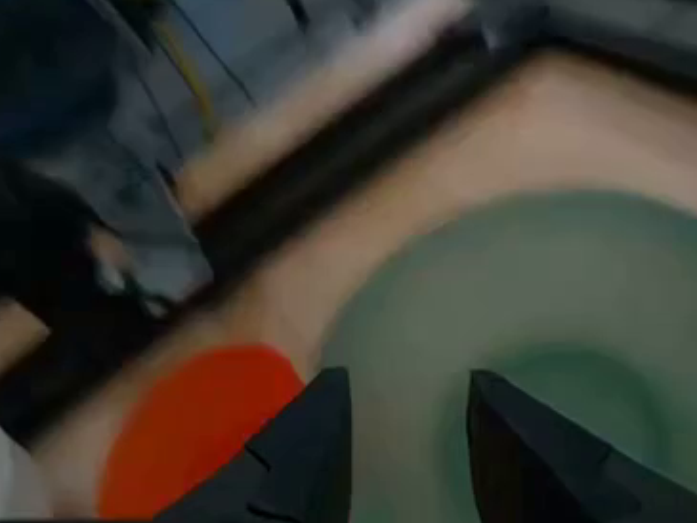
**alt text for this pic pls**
Gripper over round tableware, blurred

**Tell me the distance from the viewpoint to pixel <522, 355>. Roughly is fine. Reply in plain English.**
From the lens, pixel <522, 355> is about 12 inches away.

**closer one? the green bowl located at <585, 365> / pixel <501, 130>
Reply in plain English.**
Comparing how far the green bowl located at <585, 365> and pixel <501, 130> are from the camera, the nearer is the green bowl located at <585, 365>.

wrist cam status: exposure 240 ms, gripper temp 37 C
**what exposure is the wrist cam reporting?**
240 ms

**Straight-line distance, the green bowl located at <585, 365> to pixel <453, 495>? Roughly is fine. Reply in plain English.**
The direct distance between the green bowl located at <585, 365> and pixel <453, 495> works out to 3 inches.

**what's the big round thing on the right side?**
It's a pale green dish, like a plate or shallow bowl, with a darker green circle in it.

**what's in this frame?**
A blurry, tilted view of a light tan tabletop with a large round green dish and a red-orange round object, with dark gripper fingers at the bottom edge.

